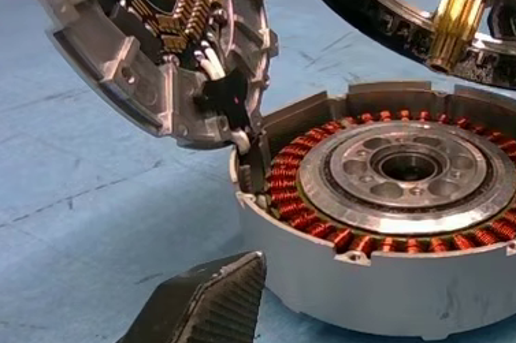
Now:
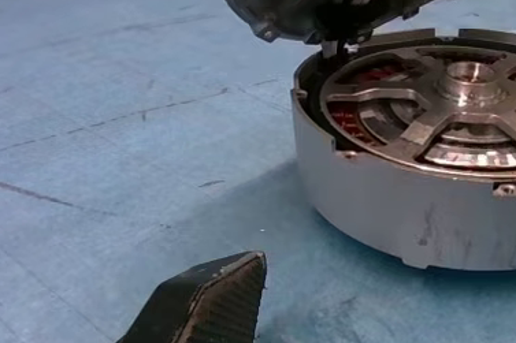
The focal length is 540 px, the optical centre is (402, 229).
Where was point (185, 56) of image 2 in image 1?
[113, 126]
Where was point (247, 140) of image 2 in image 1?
[184, 220]
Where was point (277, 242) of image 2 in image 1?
hidden
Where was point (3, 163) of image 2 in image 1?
out of view
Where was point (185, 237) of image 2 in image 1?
out of view
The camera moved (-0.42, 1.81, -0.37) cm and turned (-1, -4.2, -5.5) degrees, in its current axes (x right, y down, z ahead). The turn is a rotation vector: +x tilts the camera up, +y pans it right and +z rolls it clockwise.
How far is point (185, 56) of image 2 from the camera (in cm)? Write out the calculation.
Match in image 1: (113, 126)
Lens distortion: small
Without the rotation = (113, 126) rotated by (1, 4.2, 5.5) degrees = (172, 95)
Disparity in y = 95 - 56 = 39 px
Pixels from centre = 95 - 229 = -134 px
Depth = (focal length * move down - pixels from centre * move ahead) / disparity = (540 * 1.81 - (-134) * (-0.37)) / 39 = (977.4 - 49.58) / 39 = 927.82 / 39 = 23.8 cm
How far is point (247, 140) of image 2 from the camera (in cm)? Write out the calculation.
Match in image 1: (184, 220)
Lens distortion: small
Without the rotation = (184, 220) rotated by (1, 4.2, 5.5) degrees = (231, 192)
Disparity in y = 192 - 140 = 52 px
Pixels from centre = 192 - 229 = -37 px
Depth = (focal length * move down - pixels from centre * move ahead) / disparity = (540 * 1.81 - (-37) * (-0.37)) / 52 = (977.4 - 13.69) / 52 = 963.71 / 52 = 18.5 cm
